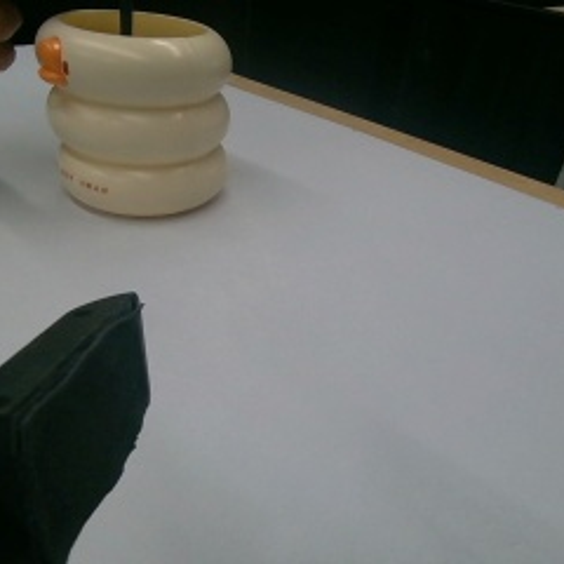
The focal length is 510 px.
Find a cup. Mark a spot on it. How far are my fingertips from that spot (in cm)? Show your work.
Where the fingertips would meet: pixel (363, 311), depth ~ 11.2 cm
Cup: pixel (137, 111), depth ~ 26.8 cm
Forward = object depth - fingertip depth = 26.8 - 11.2 = 15.6 cm
Right of the fingertips ~ -10.7 cm
Down from the fingertips ~ -9.6 cm
Total distance = sqrt(forward**2 + right**2 + down**2) = sqrt(15.6**2 + (-10.7)**2 + (-9.6)**2) = 21.2 cm
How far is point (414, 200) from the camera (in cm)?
38.2
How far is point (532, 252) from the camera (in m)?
0.338
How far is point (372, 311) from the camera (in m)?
0.262
